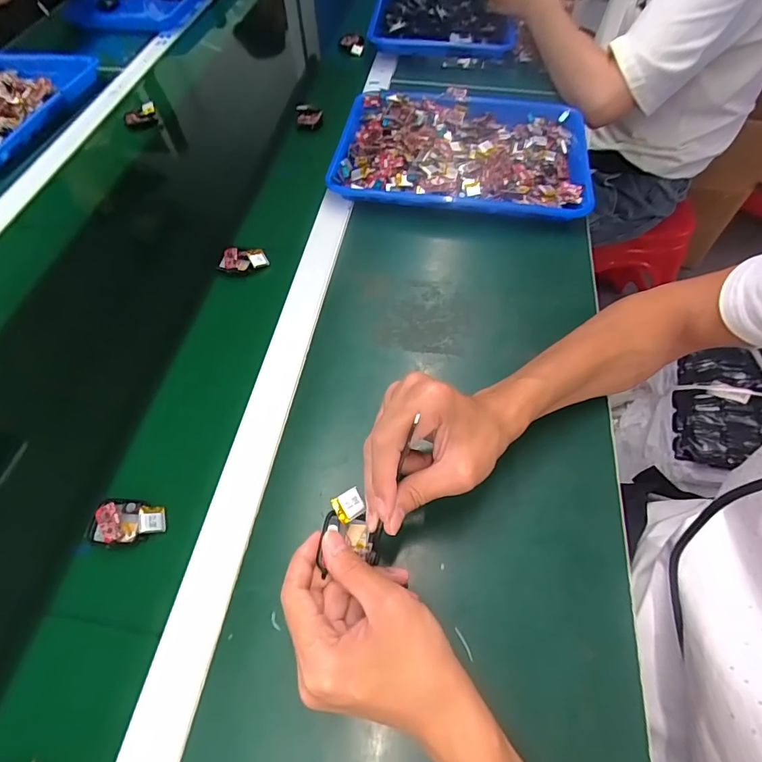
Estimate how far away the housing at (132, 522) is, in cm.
36.2
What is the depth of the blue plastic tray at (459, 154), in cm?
60.9
